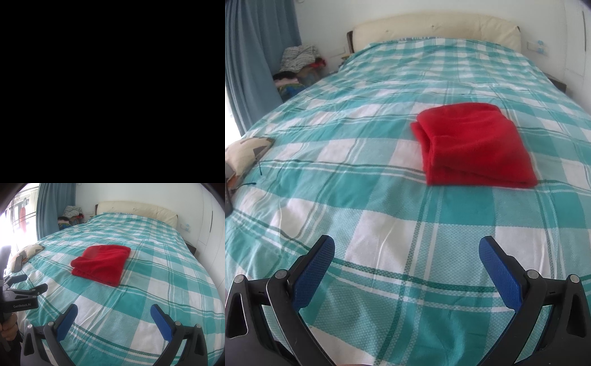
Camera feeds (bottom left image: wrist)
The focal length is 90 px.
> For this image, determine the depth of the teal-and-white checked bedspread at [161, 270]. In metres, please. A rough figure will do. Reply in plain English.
Somewhere near 0.33m.
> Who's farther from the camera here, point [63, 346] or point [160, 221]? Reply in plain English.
I think point [160, 221].
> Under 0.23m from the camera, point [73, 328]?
yes
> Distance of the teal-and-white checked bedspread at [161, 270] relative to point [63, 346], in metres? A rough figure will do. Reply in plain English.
Estimated: 0.42m.
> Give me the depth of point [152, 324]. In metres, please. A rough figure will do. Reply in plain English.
I'd say 0.17m.
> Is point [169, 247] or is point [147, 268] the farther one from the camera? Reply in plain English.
point [169, 247]
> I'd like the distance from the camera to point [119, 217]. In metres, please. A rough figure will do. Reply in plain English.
Depth: 1.21m.
